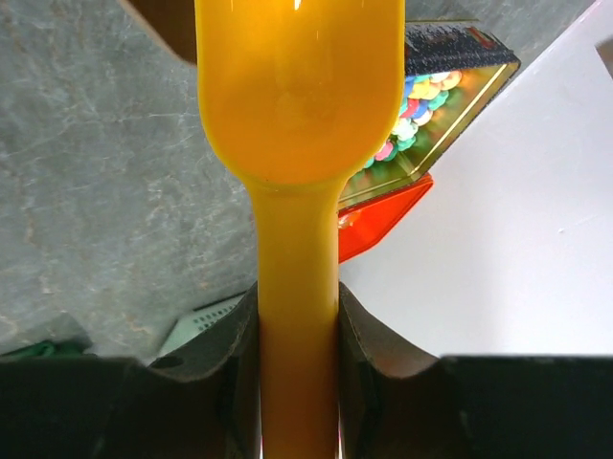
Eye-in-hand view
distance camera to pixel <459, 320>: 63 cm.
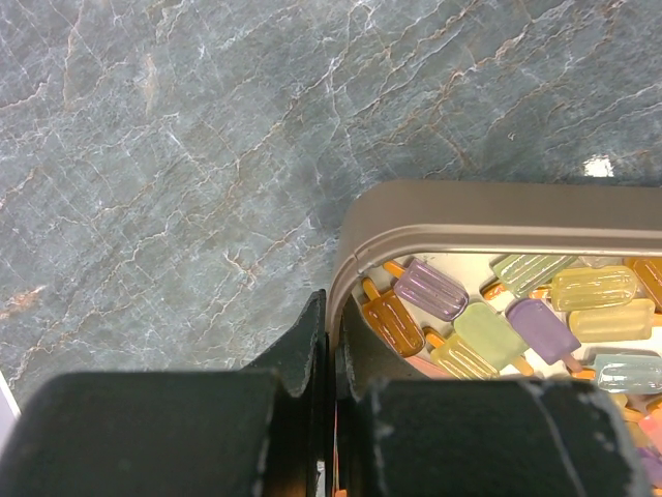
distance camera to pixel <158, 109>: 20 cm.
